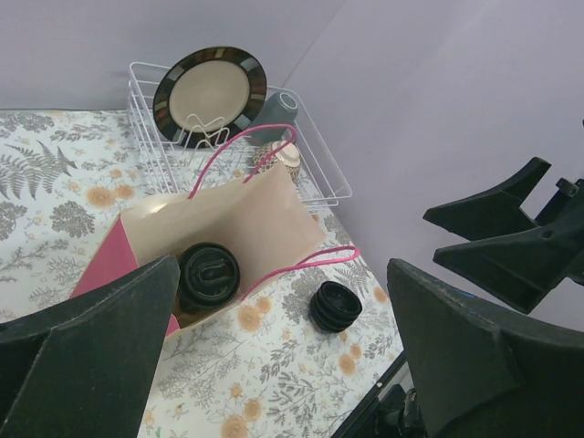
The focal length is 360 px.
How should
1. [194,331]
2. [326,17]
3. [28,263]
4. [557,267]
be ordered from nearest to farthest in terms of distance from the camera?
1. [557,267]
2. [28,263]
3. [194,331]
4. [326,17]

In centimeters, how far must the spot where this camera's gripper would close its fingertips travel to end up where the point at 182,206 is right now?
22.8

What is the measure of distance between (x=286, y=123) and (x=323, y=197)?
203mm

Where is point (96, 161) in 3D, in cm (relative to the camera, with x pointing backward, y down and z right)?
(-60.2, -10.2, -31.9)

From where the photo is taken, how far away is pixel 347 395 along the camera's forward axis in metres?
0.646

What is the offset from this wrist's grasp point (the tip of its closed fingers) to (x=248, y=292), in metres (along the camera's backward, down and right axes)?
(-0.320, 0.074, -0.046)

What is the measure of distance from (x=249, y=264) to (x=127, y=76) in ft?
1.414

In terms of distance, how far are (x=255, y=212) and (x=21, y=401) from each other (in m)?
0.409

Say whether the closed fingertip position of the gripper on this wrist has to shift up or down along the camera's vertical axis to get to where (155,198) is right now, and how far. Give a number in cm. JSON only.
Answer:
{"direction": "up", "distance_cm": 3.9}

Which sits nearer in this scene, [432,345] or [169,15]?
[432,345]

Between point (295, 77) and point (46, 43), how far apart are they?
57.4 centimetres

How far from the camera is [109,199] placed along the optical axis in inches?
22.84

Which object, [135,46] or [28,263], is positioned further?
[135,46]

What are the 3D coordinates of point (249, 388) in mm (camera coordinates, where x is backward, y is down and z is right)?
(-552, 257, -55)

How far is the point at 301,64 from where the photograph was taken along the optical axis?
2.997 feet

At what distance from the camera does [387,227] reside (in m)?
0.865

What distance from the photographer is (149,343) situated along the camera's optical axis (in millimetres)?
119

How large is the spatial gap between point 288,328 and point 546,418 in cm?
61.0

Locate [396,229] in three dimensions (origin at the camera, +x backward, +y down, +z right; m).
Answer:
(-0.851, 0.017, 0.265)

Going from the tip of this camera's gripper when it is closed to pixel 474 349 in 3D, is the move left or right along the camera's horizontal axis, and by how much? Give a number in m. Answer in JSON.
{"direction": "right", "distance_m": 0.045}

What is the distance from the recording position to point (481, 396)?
7.8cm

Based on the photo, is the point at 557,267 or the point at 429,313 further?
the point at 557,267

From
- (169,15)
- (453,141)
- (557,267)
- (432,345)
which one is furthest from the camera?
(453,141)

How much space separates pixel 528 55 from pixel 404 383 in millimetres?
661

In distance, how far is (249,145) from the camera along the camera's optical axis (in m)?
0.851

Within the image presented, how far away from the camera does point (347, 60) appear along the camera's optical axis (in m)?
0.832

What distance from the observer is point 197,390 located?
507 millimetres
